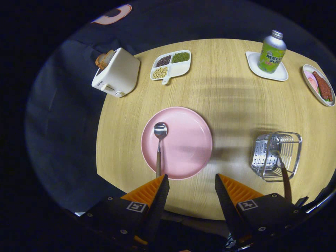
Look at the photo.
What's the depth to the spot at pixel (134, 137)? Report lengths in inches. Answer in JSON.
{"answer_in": 15.5}

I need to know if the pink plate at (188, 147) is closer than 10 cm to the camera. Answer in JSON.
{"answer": false}

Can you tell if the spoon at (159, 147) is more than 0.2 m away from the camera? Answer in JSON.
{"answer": true}

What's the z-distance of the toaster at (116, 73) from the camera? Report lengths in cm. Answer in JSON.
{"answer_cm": 32.8}

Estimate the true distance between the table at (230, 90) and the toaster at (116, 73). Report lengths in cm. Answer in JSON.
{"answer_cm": 36.7}

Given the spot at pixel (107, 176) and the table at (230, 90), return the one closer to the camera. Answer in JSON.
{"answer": "table at (230, 90)"}

